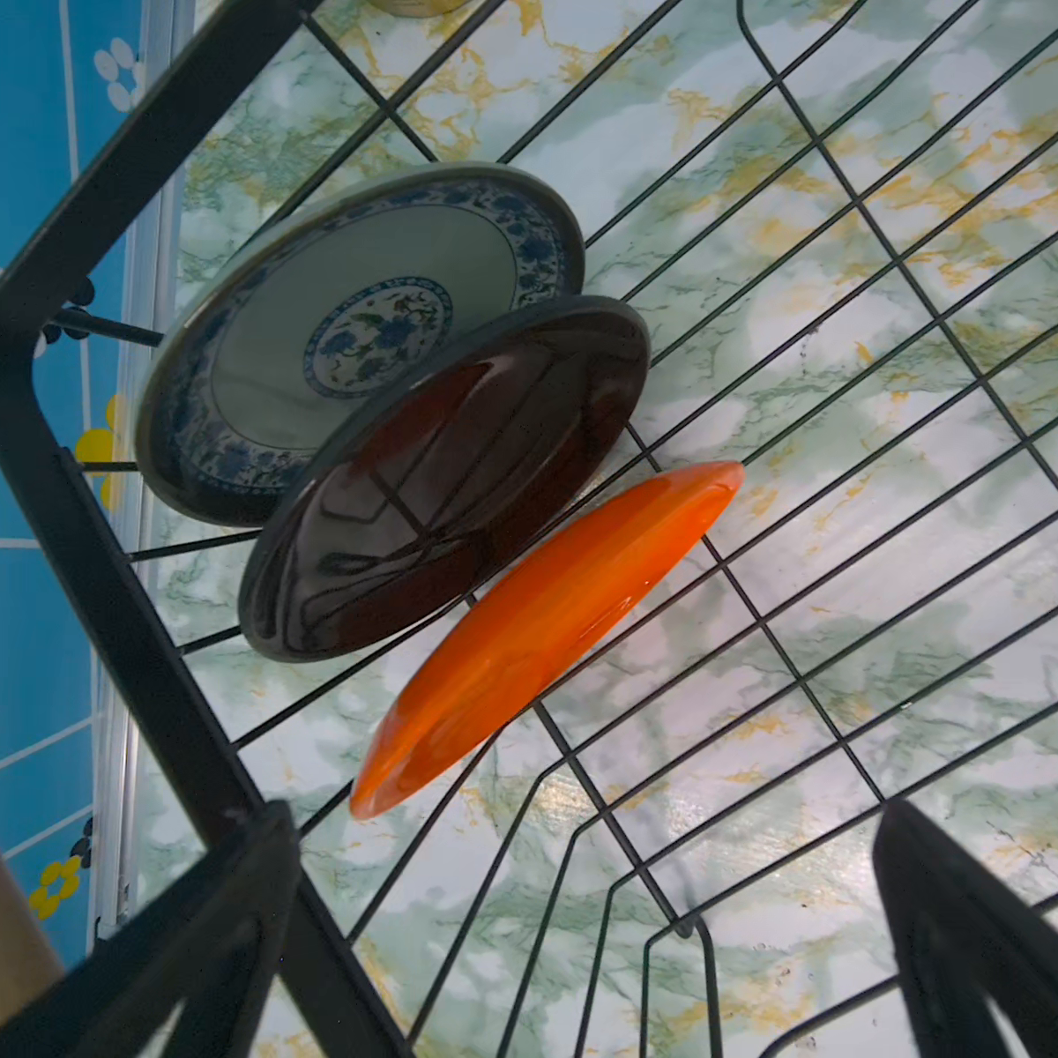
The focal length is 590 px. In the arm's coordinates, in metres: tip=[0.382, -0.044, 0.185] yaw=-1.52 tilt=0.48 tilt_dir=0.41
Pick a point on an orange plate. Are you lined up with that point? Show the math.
Orange plate: at (576, 585)
Where the gripper would land: (645, 606)
Error right in the image ≈ -0.007 m
Error up in the image ≈ 0.030 m
Image right, in the arm's axes = (cos(yaw), sin(yaw)) = (cos(-1.52), sin(-1.52)) = (0.051, -0.999)
Image up, in the arm's axes = (-sin(yaw), cos(yaw)) = (0.999, 0.051)
Move = error right · image right + error up · image up = -0.007 · (0.051, -0.999) + 0.030 · (0.999, 0.051) = (0.030, 0.009) m
New position = tip + move = (0.382, -0.044) + (0.030, 0.009) = (0.412, -0.035) m
Distance to move = √(0.030² + 0.009²) = 0.031 m
Lined up (within 0.02 m)? 0.031 ≥ 0.02, so no
